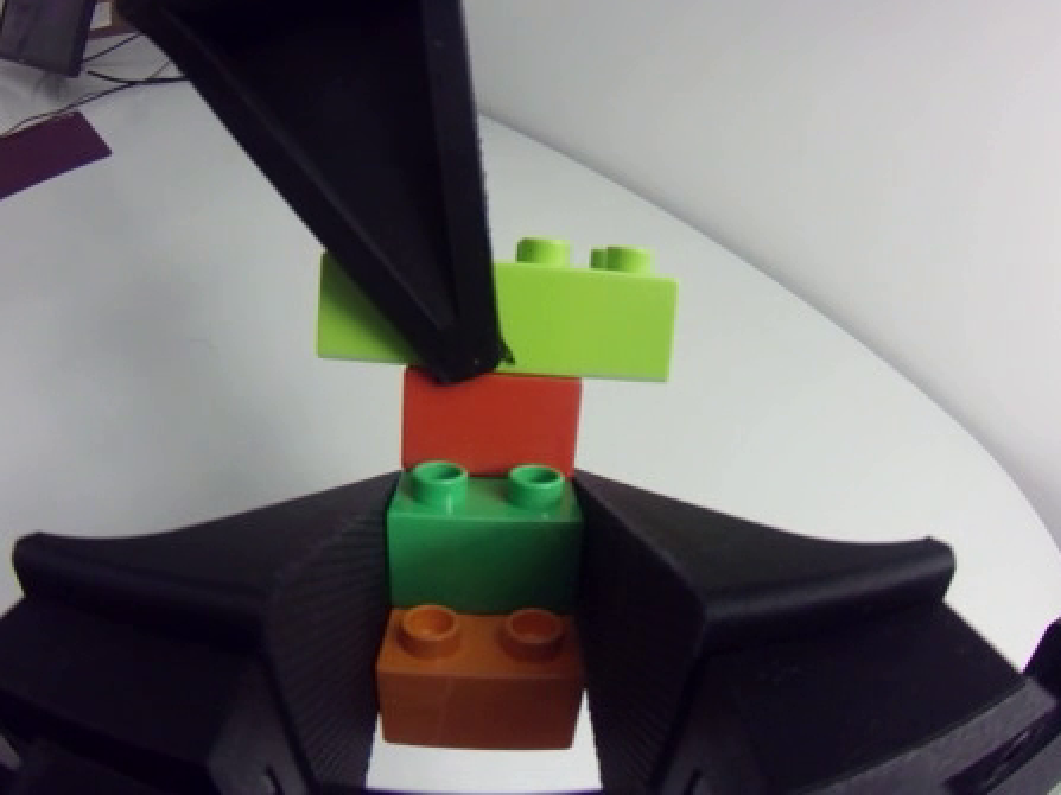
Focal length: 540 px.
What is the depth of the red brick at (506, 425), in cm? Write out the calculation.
True size ≈ 3.1 cm
Opposite edges: (401, 419), (576, 430)
Size in the image = √((576 − 401)² + (430 − 419)²) = 175 px
Distance = focal length × true size ÷ size in the image = 540 × 3.1 ÷ 175 = 9.6 cm
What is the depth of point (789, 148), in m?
0.531
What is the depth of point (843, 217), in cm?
51.8
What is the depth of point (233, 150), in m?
0.562
